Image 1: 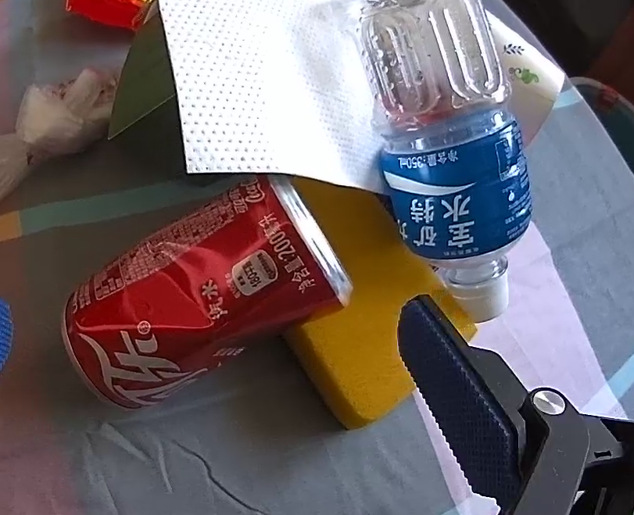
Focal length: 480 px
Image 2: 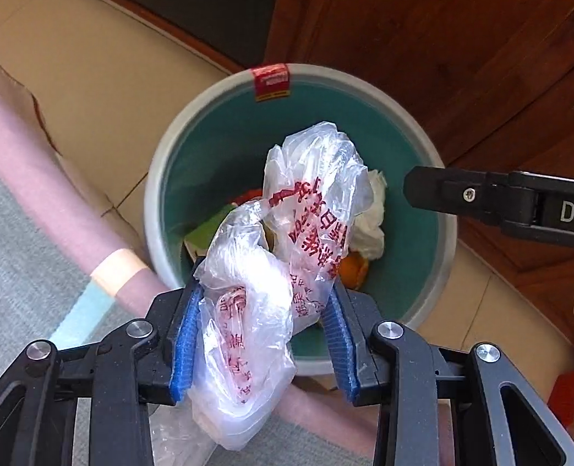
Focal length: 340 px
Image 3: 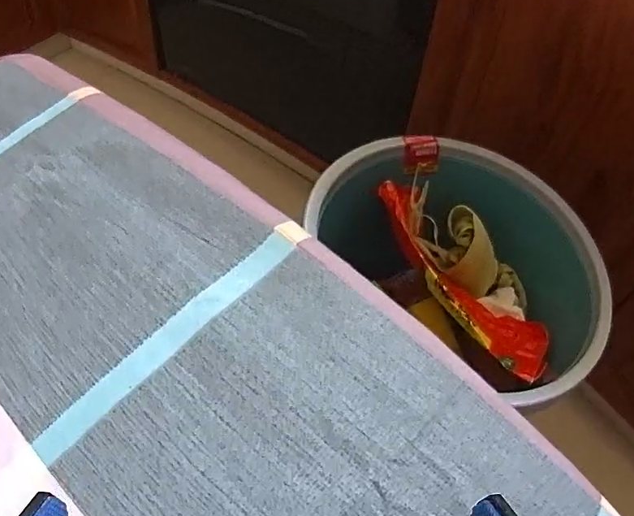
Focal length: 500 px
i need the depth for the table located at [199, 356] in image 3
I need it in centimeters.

21.1 cm

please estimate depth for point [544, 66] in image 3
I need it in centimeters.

47.8 cm

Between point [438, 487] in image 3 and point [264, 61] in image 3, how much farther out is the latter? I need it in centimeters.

61.8 cm

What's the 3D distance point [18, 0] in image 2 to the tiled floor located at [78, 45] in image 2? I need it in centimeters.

41.5 cm

